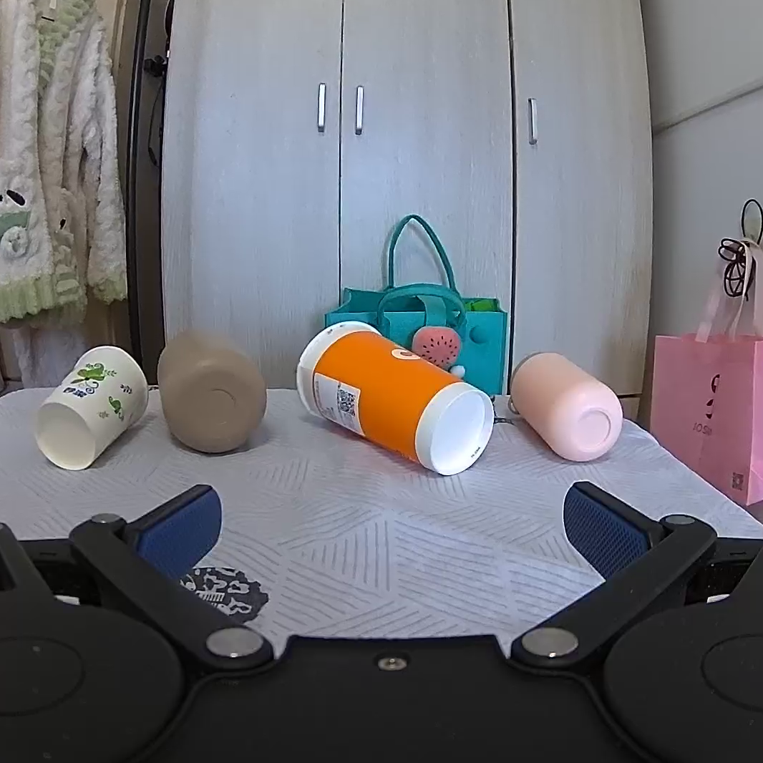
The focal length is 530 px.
Going by the picture, should the pink cup be shifted right or left to make it less off-centre?
=> left
If you cut the photo in half but wanted to keep the pink cup, which half would you throw away, left or right?
=> left
